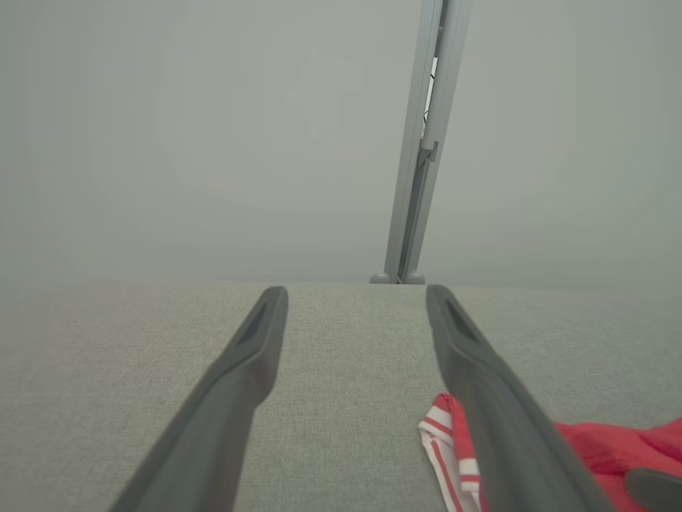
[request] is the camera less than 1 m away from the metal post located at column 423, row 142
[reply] Yes
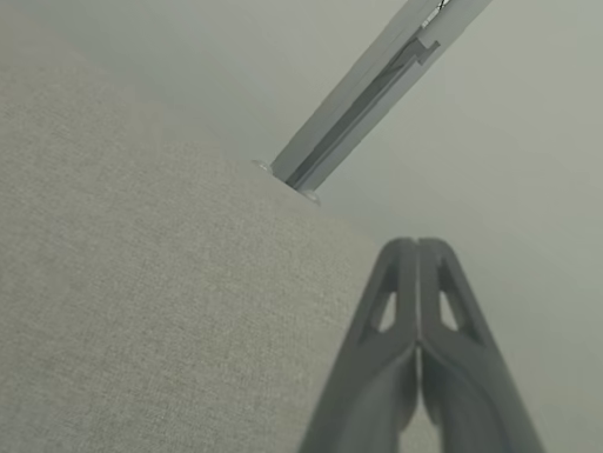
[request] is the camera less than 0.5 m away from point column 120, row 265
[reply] Yes
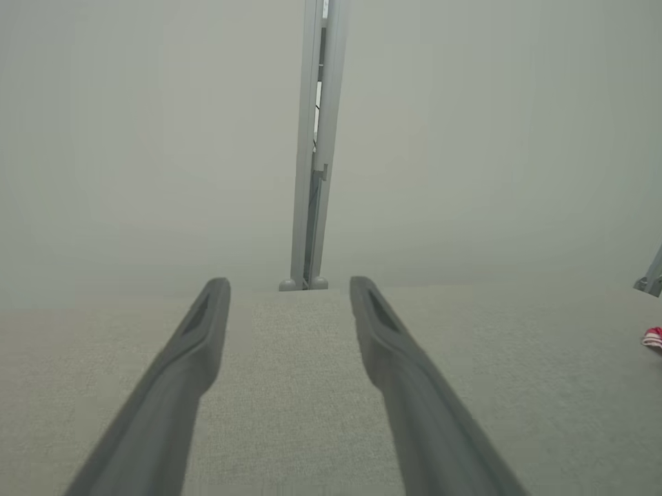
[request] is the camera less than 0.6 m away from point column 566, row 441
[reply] Yes
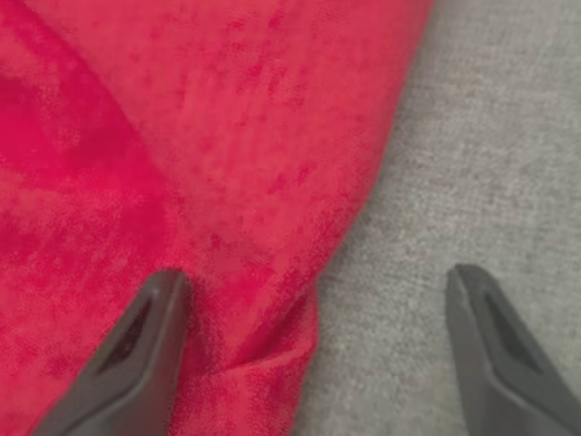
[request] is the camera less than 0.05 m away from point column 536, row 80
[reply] No
